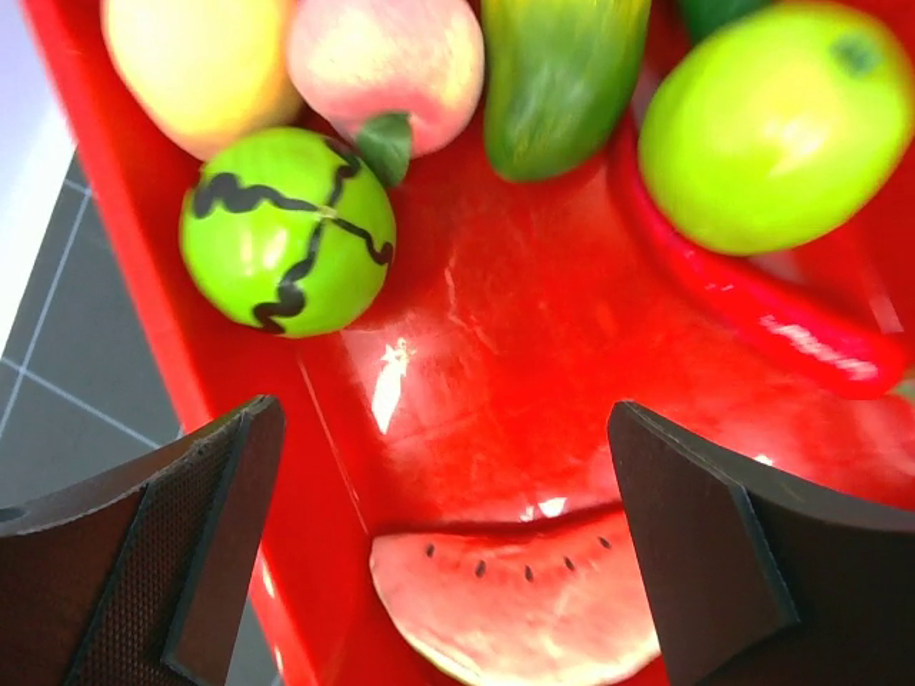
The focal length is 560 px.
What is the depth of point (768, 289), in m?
0.221
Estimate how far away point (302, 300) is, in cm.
20.4
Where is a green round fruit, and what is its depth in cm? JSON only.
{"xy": [288, 220], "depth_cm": 19.4}
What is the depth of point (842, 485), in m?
0.238
